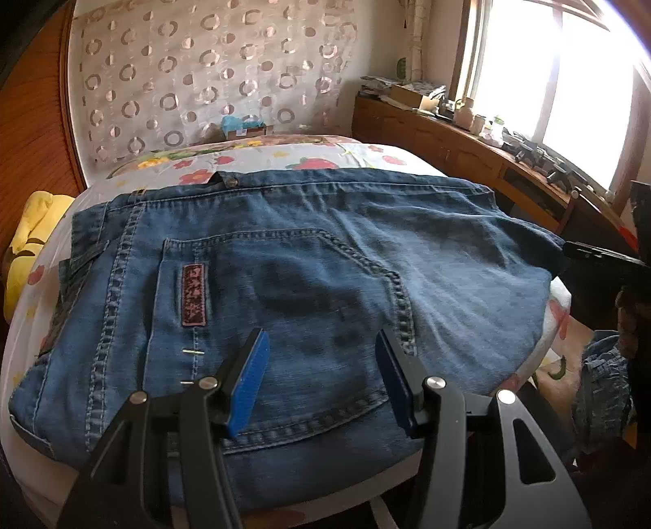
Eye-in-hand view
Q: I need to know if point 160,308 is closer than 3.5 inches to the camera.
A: no
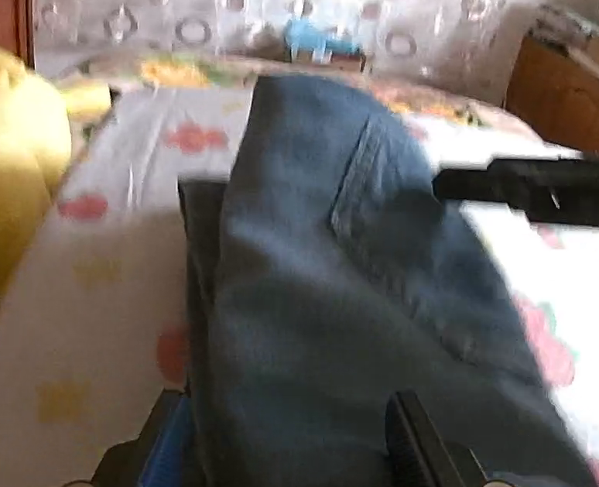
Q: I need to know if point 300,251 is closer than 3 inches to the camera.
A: no
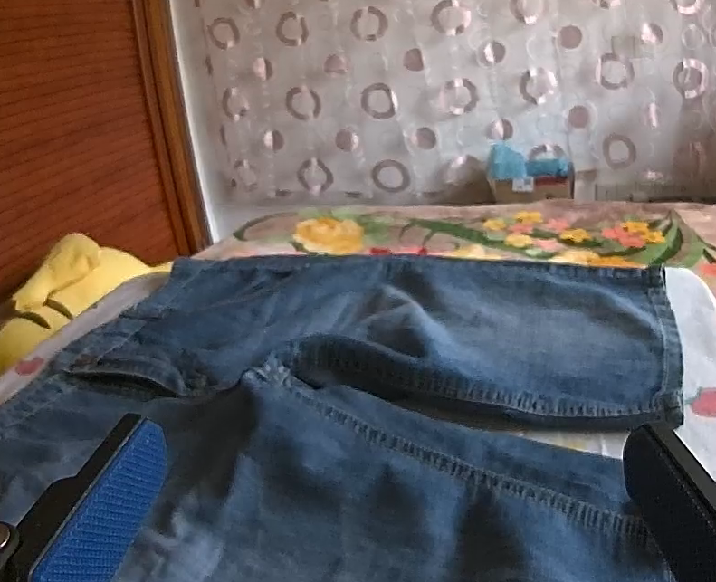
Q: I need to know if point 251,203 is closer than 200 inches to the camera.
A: yes
